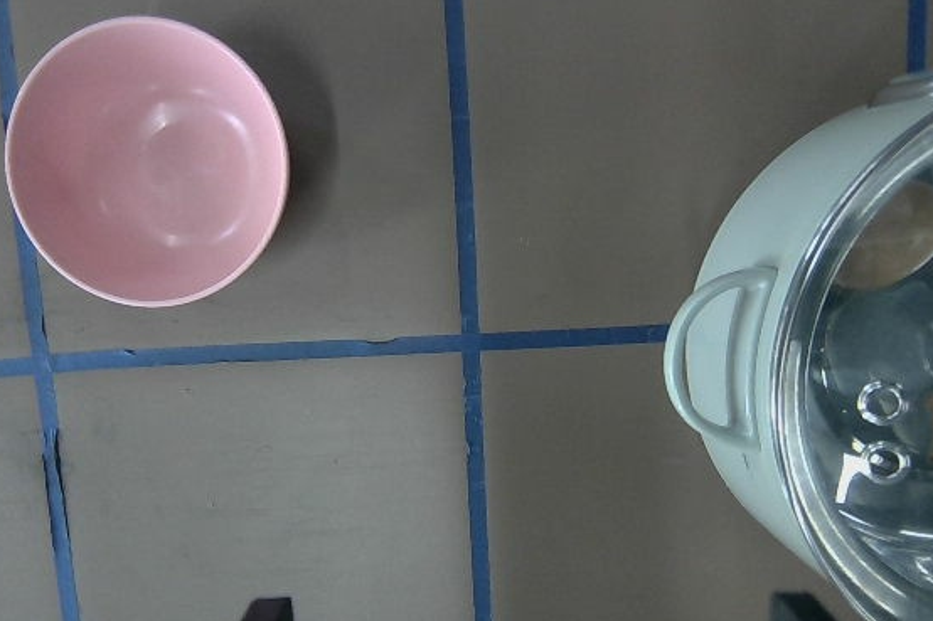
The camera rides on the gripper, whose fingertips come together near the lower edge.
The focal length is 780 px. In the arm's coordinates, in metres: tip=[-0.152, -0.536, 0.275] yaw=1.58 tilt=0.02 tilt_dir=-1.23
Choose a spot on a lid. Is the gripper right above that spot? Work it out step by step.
Lid: pixel (886, 398)
Where the gripper would land: (500, 382)
Error right in the picture: about 0.191 m
Error up in the picture: about -0.003 m
Picture right, in the arm's axes = (cos(yaw), sin(yaw)) = (cos(1.58), sin(1.58)) = (-0.009, 1.000)
Picture up, in the arm's axes = (-sin(yaw), cos(yaw)) = (-1.000, -0.009)
Move = error right * picture right + error up * picture up = 0.191 * (-0.009, 1.000) + (-0.003) * (-1.000, -0.009) = (0.001, 0.191) m
Goal = tip + move = (-0.152, -0.536) + (0.001, 0.191) = (-0.151, -0.345) m
Length of the move = sqrt(0.001^2 + 0.191^2) = 0.191 m
Lined up (within 0.02 m)? 0.191 >= 0.02, so no
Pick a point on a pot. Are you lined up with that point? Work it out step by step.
Pot: pixel (834, 352)
Where the gripper would land: (500, 382)
Error right in the picture: about 0.166 m
Error up in the picture: about 0.020 m
Picture right, in the arm's axes = (cos(yaw), sin(yaw)) = (cos(1.58), sin(1.58)) = (-0.009, 1.000)
Picture up, in the arm's axes = (-sin(yaw), cos(yaw)) = (-1.000, -0.009)
Move = error right * picture right + error up * picture up = 0.166 * (-0.009, 1.000) + 0.020 * (-1.000, -0.009) = (-0.021, 0.166) m
Goal = tip + move = (-0.152, -0.536) + (-0.021, 0.166) = (-0.173, -0.370) m
Length of the move = sqrt((-0.021)^2 + 0.166^2) = 0.167 m
Lined up (within 0.02 m)? 0.167 >= 0.02, so no
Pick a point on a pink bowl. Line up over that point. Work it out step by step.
Pink bowl: pixel (149, 159)
Where the gripper would land: (500, 382)
Error right in the picture: about -0.186 m
Error up in the picture: about 0.123 m
Picture right, in the arm's axes = (cos(yaw), sin(yaw)) = (cos(1.58), sin(1.58)) = (-0.009, 1.000)
Picture up, in the arm's axes = (-sin(yaw), cos(yaw)) = (-1.000, -0.009)
Move = error right * picture right + error up * picture up = -0.186 * (-0.009, 1.000) + 0.123 * (-1.000, -0.009) = (-0.121, -0.187) m
Goal = tip + move = (-0.152, -0.536) + (-0.121, -0.187) = (-0.273, -0.723) m
Length of the move = sqrt((-0.121)^2 + (-0.187)^2) = 0.223 m
Lined up before moving (within 0.02 m)? 0.223 >= 0.02, so no
